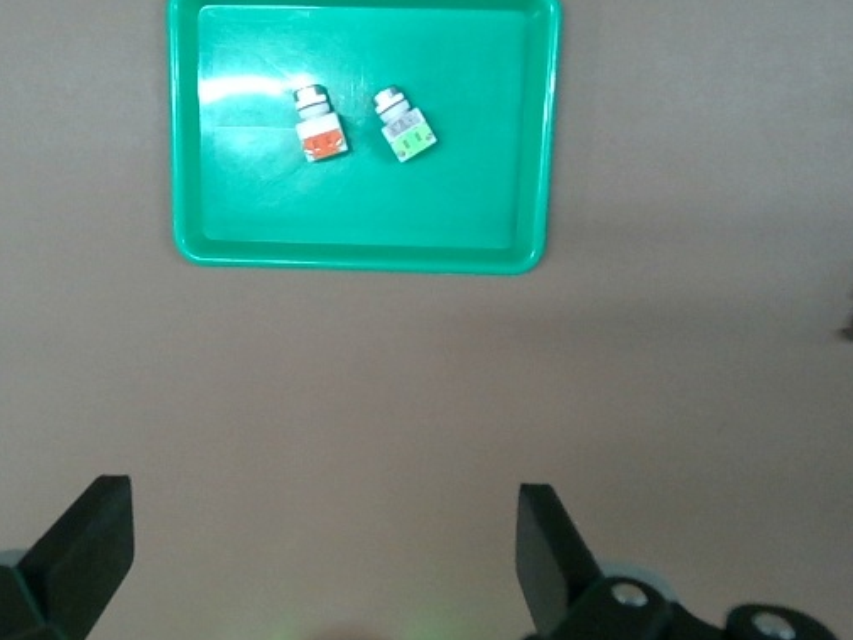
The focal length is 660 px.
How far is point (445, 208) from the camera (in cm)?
60.9
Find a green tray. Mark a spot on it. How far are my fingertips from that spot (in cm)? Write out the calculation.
Where the fingertips would meet: pixel (325, 521), depth ≈ 16.4 cm
Green tray: pixel (468, 46), depth ≈ 58.0 cm
Forward = object depth - fingertip depth = 58.0 - 16.4 = 41.6 cm
Right of the fingertips ≈ 10.1 cm
Down from the fingertips ≈ -26.4 cm
Distance = sqrt(forward^2 + right^2 + down^2) = sqrt(41.6^2 + 10.1^2 + (-26.4)^2) = 50.3 cm
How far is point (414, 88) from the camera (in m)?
0.589
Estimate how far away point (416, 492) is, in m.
0.667
